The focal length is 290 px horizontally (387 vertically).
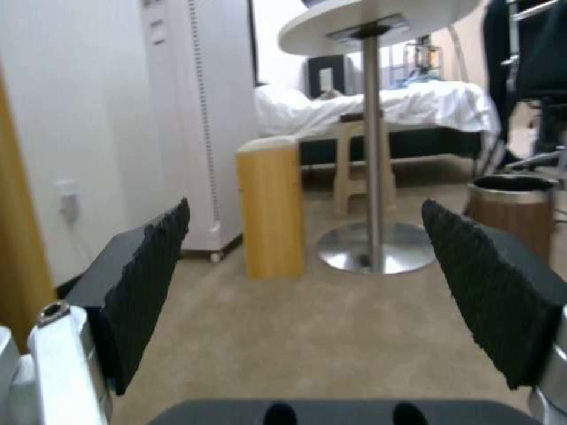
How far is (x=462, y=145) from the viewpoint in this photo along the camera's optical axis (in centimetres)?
200.2

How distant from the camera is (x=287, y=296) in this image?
1.042 meters

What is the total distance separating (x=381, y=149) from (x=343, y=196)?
1.949 feet

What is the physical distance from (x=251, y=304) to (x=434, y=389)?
23.58 inches

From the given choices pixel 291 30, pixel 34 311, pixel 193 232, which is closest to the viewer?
pixel 34 311

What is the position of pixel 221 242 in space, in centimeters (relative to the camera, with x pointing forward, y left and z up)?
(137.8, 30.7, -11.6)

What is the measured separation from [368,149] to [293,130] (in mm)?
1189

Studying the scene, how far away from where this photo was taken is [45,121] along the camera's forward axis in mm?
1199

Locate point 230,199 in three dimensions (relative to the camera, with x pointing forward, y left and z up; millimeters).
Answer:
(1455, 276, 42)

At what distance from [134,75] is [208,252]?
895 millimetres

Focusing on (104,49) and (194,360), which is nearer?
(194,360)

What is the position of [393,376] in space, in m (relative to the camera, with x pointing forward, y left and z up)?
(0.666, -0.254, -0.293)

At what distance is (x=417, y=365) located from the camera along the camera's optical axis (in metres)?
0.684

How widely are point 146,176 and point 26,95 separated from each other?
25.11 inches

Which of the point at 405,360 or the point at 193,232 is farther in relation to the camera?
the point at 193,232

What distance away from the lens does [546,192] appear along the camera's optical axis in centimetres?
77.9

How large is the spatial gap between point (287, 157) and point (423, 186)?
4.894ft

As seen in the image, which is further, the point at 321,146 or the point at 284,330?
the point at 321,146

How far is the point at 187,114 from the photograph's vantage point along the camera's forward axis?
1.278 meters

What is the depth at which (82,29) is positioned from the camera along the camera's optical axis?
1.354 metres

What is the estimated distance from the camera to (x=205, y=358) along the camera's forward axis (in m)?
0.811

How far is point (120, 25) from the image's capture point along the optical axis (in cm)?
154.4

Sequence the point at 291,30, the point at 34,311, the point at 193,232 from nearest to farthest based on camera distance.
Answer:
the point at 34,311
the point at 291,30
the point at 193,232
